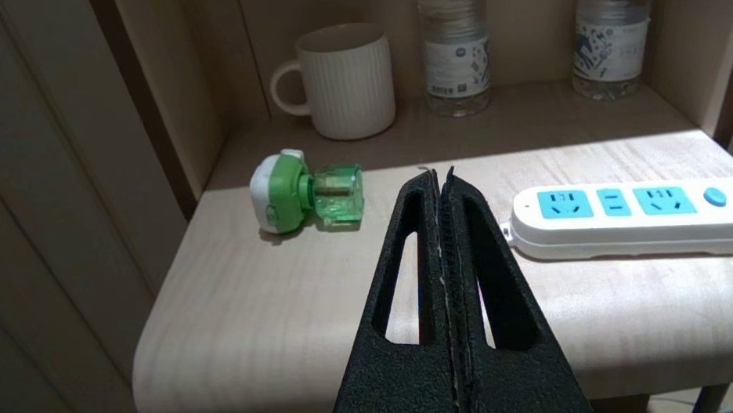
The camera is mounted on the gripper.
| the white power strip @ (648, 216) distance from viewpoint (mm) | 325 |
| farthest of pixel (319, 26) and pixel (236, 280) | pixel (319, 26) |
| pixel (241, 284) depth value (mm) | 381 |
| depth to pixel (720, 14) (mm) | 385 |
| pixel (280, 32) z-depth (mm) | 513 |
| depth at pixel (362, 230) (mm) | 407 |
| real distance pixel (319, 26) to the white power strip @ (648, 216) (mm) | 352 |
